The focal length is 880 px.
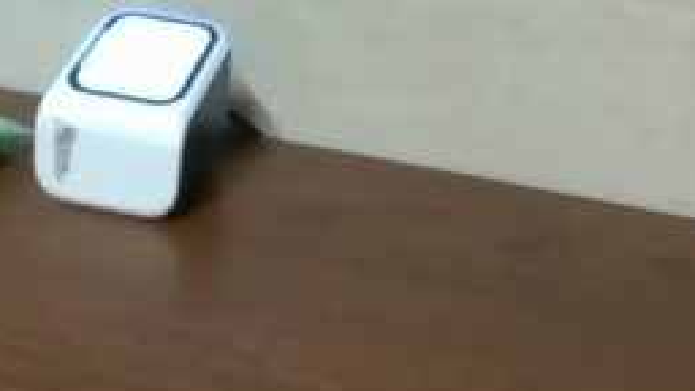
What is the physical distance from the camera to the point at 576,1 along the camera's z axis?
56.2 centimetres

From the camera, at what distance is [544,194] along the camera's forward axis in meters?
0.60

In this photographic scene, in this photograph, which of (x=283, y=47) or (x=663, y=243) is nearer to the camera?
(x=663, y=243)

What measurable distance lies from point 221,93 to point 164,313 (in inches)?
6.71

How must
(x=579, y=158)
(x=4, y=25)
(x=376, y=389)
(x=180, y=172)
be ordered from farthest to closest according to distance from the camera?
(x=4, y=25)
(x=579, y=158)
(x=180, y=172)
(x=376, y=389)

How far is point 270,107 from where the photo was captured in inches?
25.29

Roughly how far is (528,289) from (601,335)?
2.05 inches

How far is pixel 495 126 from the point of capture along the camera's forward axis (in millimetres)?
607

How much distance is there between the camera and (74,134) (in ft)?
1.65

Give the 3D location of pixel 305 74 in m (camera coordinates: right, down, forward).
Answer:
(-0.028, -0.083, 0.626)

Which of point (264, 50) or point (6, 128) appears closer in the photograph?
point (6, 128)

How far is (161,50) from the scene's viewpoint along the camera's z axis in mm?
538

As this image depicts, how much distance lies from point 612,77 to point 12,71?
1.440 feet

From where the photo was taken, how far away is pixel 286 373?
0.39 meters

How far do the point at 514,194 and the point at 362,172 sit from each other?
0.10 m

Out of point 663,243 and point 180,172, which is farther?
point 663,243

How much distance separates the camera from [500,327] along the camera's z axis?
44.6cm

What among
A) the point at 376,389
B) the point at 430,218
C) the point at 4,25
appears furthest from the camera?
the point at 4,25

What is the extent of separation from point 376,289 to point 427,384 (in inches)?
3.25

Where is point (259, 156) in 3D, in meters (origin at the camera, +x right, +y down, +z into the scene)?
(-0.060, -0.026, 0.612)

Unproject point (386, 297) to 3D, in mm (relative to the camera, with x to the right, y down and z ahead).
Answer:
(21, 54, 460)

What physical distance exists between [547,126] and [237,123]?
0.22 m

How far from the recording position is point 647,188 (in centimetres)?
59.9
